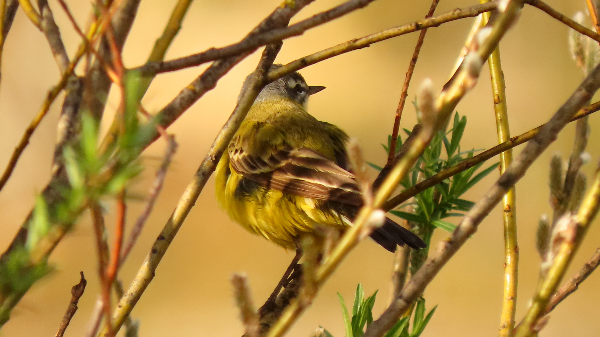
How much distance separates the camera from the small yellow bird at pixel <293, 171>? Give it in centimeters. Answer: 36.2
How much distance separates the camera from point <268, 141>? Give it in centimeters. Answer: 39.5
How much distance separates the camera from point <7, 277>? Give it in centimeters. Answer: 17.4
How much distance separates the camera from point <288, 8>? Give it in centimeters. Answer: 21.6
How much distance separates the camera from point <291, 147>? Give it in centimeters. Answer: 38.2
For the log: distance between the small yellow bird at pixel <293, 171> and point <7, 277>? Give it in centimeters. Answer: 19.7
Determine the distance from point <268, 141> to point <291, 147>. Give it in centimeters. Answer: 1.6
